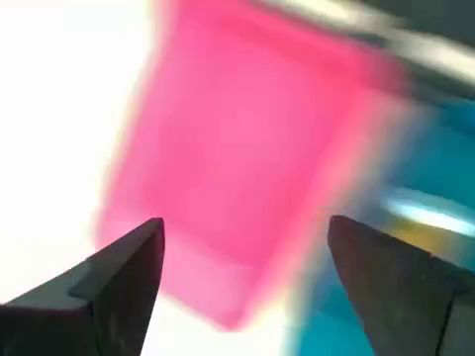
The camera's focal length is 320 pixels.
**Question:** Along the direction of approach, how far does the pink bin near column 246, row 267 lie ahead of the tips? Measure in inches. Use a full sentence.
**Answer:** The pink bin near column 246, row 267 lies ahead of the gripper tips, along the gripper axis, by 5in.

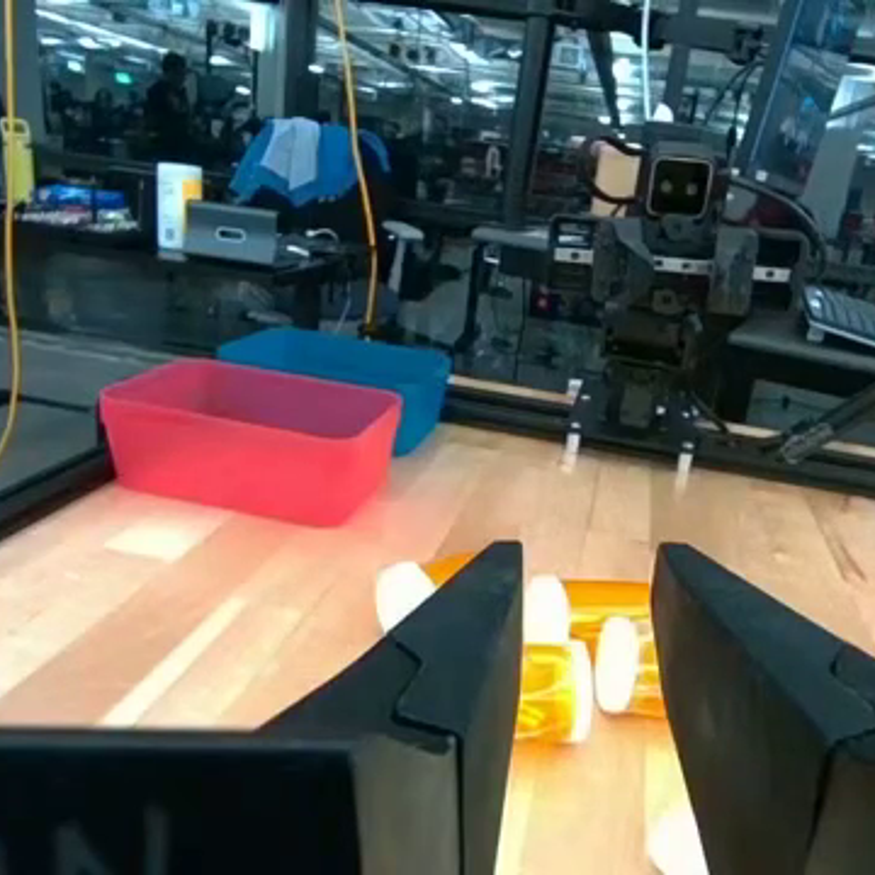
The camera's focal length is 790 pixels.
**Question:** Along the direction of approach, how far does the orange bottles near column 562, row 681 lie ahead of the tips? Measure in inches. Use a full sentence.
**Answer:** The orange bottles near column 562, row 681 lies ahead of the gripper tips, along the gripper axis, by 8in.

